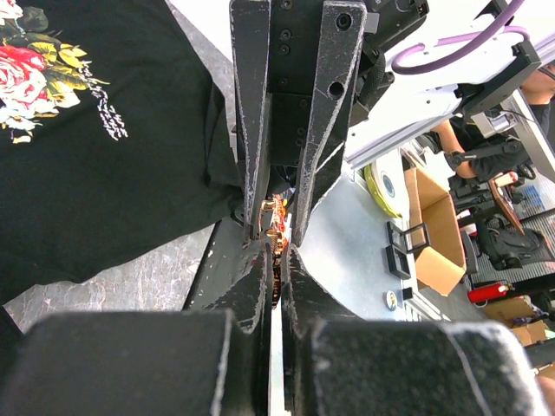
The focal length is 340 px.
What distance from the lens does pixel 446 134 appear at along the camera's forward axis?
1.26 m

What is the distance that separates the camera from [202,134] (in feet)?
1.76

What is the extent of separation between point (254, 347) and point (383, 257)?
32.17 inches

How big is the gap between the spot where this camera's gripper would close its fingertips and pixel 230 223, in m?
0.36

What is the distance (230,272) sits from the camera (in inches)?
18.39

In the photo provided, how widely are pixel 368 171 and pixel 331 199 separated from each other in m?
0.23

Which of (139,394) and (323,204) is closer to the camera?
(139,394)

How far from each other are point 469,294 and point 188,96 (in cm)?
399.4

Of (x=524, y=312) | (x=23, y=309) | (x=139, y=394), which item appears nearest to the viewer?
(x=139, y=394)

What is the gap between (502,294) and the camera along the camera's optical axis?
350.5cm

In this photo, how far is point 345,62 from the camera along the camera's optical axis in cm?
17.3

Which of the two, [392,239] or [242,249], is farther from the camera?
[392,239]

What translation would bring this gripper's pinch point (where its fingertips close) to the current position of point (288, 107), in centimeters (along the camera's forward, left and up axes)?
(6.2, -0.5, 8.2)

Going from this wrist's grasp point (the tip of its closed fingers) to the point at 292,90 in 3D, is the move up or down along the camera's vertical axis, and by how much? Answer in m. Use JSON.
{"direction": "up", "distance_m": 0.090}

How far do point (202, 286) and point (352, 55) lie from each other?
13.31 inches

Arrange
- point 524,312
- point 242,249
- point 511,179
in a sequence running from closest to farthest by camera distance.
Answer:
point 242,249
point 511,179
point 524,312

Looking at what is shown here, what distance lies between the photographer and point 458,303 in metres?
3.36

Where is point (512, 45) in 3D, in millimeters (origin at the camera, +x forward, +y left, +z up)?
(376, -259, 184)

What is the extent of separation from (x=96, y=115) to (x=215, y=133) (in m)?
0.18

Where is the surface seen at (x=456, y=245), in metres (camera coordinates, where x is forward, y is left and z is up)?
(1.095, -0.566, -0.118)

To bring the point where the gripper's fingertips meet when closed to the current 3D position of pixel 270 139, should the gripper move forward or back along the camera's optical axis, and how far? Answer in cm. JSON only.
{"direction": "forward", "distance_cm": 7.0}

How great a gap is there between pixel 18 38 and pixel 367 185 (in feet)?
2.52

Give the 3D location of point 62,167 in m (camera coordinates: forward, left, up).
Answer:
(0.356, 0.234, 0.044)

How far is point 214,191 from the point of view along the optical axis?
50.1cm

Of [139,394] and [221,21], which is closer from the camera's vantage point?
[139,394]

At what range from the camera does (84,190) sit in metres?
0.36

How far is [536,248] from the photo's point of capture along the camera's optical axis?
132.74 inches
